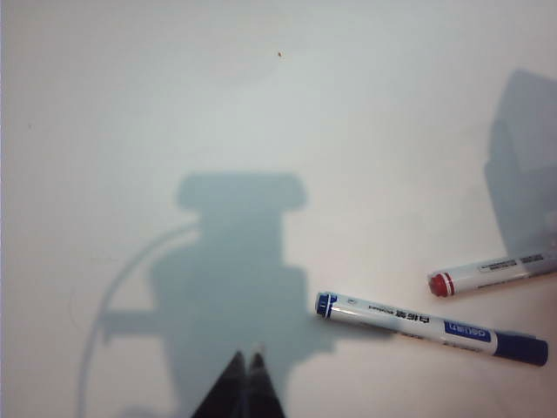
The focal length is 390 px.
Right now, the blue-capped marker at pixel (526, 348) is 9 inches from the gripper tips.
